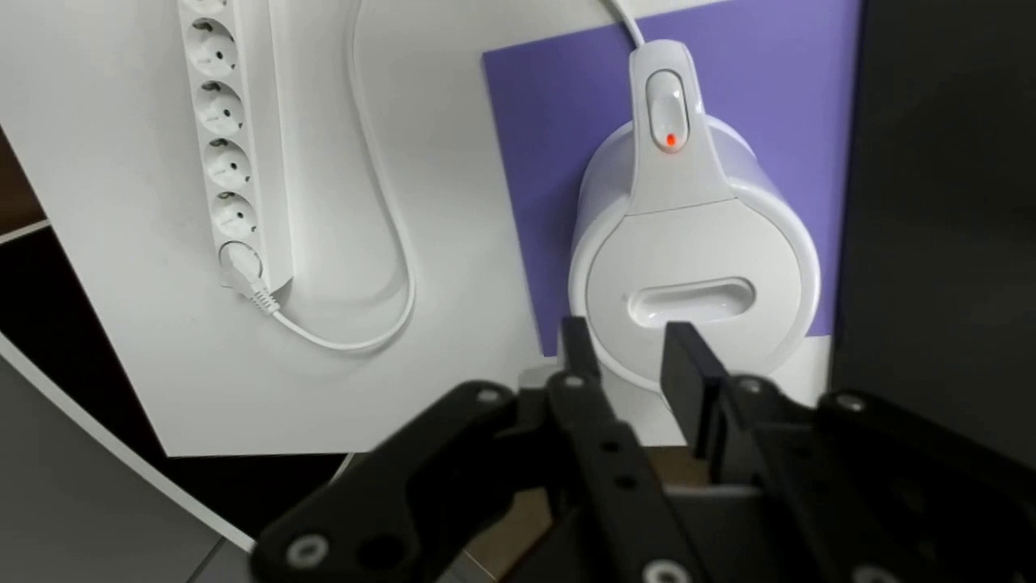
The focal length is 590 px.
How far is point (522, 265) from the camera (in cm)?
50.1
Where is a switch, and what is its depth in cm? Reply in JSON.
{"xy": [667, 102], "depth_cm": 26.3}
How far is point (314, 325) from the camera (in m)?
0.564
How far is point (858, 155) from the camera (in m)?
0.417
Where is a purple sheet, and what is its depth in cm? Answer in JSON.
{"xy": [771, 45], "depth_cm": 40.1}
